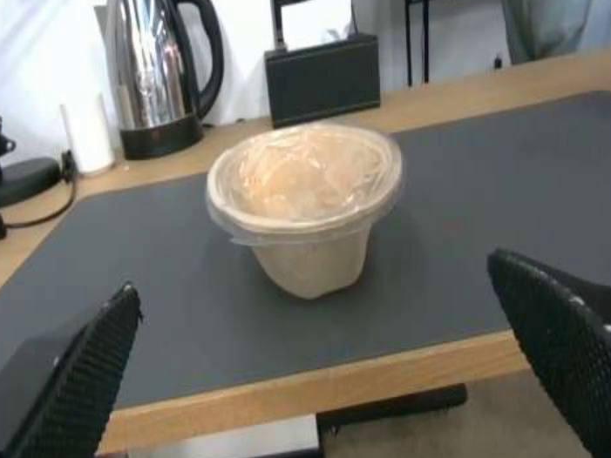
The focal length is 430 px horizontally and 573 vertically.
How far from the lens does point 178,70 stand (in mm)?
721

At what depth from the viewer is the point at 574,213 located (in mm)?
361

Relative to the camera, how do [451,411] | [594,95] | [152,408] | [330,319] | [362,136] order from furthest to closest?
[451,411] → [594,95] → [362,136] → [330,319] → [152,408]

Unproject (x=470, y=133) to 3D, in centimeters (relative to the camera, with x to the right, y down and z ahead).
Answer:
(21.4, -9.3, 57.3)

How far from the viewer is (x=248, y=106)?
0.87 metres

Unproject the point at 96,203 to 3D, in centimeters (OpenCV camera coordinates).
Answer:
(-29.0, -2.7, 56.7)

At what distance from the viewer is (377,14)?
2.88m

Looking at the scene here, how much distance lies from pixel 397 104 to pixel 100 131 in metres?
0.52

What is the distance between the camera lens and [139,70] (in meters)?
0.69

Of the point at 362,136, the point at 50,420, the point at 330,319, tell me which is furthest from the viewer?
the point at 362,136

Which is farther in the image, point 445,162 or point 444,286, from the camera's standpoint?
point 445,162

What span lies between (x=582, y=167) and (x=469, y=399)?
1138 millimetres

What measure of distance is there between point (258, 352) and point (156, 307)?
0.11m

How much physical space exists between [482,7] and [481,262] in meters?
2.85

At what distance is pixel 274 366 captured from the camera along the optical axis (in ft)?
0.82

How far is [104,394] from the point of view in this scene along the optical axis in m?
0.10

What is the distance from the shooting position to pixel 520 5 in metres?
1.21

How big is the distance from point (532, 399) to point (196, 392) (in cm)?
146.3

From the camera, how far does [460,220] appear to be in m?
0.38

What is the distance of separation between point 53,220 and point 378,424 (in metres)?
1.14

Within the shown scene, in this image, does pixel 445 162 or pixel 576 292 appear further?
pixel 445 162

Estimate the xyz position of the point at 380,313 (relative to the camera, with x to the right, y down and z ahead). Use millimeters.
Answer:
(48, 42, 281)

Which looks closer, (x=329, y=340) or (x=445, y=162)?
(x=329, y=340)
